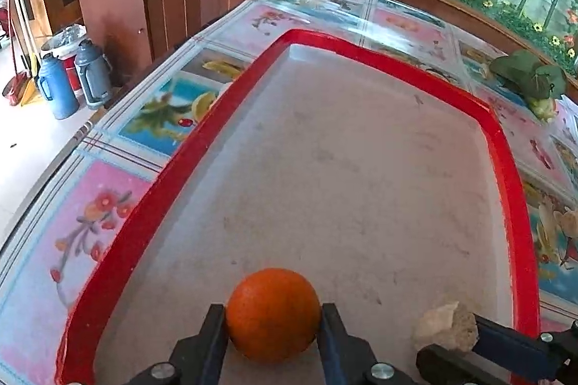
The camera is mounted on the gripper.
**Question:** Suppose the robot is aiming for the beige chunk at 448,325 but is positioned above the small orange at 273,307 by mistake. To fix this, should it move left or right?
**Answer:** Right

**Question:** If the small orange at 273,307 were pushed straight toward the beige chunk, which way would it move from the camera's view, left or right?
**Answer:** Right

